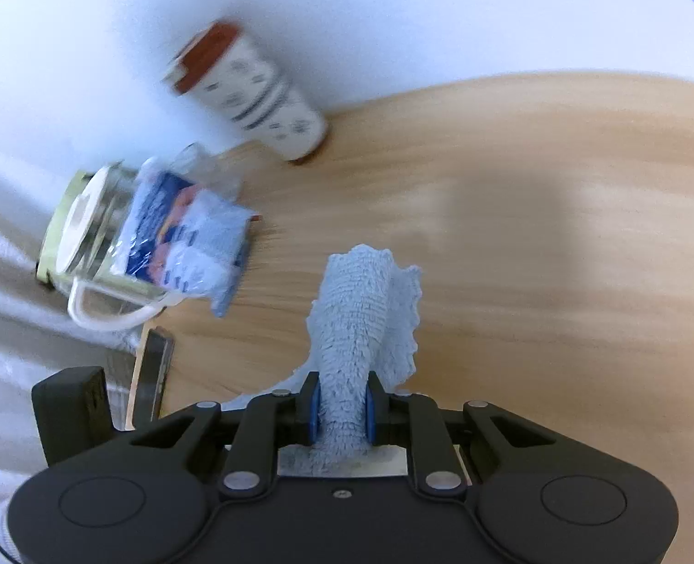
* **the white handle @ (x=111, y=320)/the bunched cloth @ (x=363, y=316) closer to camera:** The bunched cloth.
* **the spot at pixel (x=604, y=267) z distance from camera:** 18.0 cm.
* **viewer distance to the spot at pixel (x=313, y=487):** 5.4 cm.
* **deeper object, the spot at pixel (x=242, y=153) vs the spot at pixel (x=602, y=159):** The spot at pixel (x=242, y=153).
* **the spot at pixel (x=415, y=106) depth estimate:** 31.8 cm.
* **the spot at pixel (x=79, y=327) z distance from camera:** 79.5 cm.
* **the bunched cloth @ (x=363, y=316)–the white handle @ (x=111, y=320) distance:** 45.5 cm.
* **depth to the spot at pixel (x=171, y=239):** 34.1 cm.
